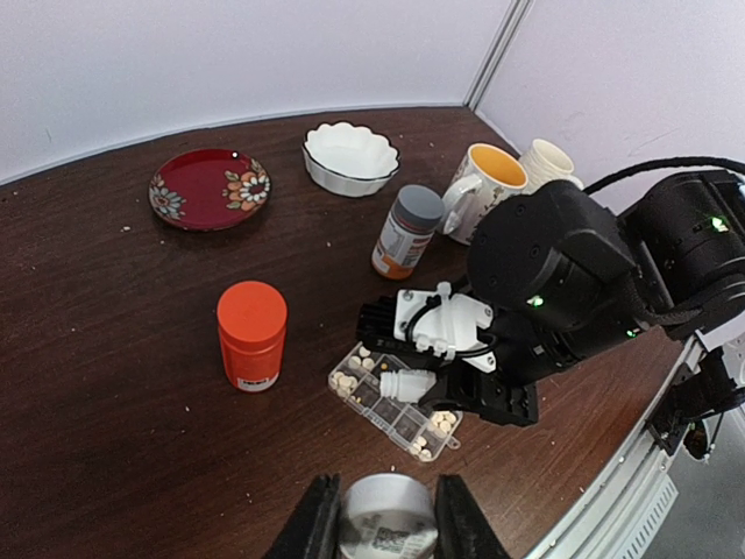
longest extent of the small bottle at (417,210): 0.11 meters
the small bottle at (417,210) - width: 0.05 meters
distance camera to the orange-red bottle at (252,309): 0.27 meters
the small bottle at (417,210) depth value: 0.39 meters
